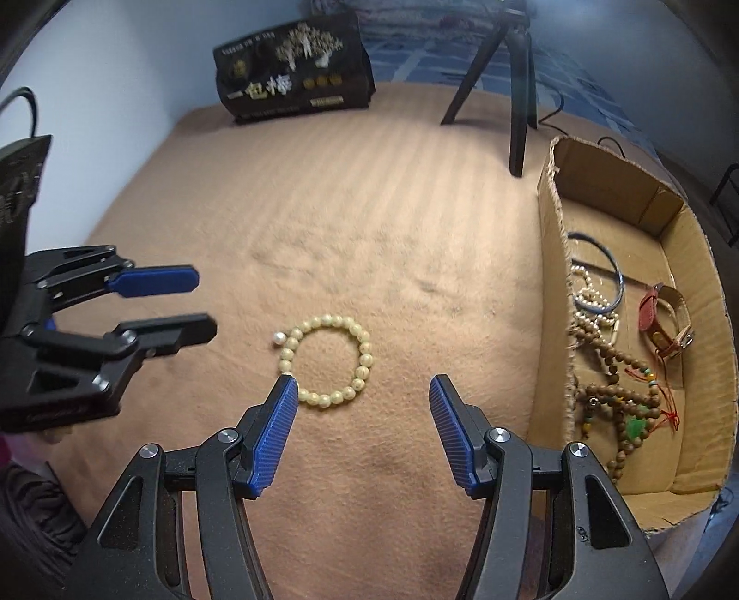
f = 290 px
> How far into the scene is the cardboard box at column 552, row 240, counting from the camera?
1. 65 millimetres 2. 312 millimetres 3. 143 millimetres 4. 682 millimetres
3
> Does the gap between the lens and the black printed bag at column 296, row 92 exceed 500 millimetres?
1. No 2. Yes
1
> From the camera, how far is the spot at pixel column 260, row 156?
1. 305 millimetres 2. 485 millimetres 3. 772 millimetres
1
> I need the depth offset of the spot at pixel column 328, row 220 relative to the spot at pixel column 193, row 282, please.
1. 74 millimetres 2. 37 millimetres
1
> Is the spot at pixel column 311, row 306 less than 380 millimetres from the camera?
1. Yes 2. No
1
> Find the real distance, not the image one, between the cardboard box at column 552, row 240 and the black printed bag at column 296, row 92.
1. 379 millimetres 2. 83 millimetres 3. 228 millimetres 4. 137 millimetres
1
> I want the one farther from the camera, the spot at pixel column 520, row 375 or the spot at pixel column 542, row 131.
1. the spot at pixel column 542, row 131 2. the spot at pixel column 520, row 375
1
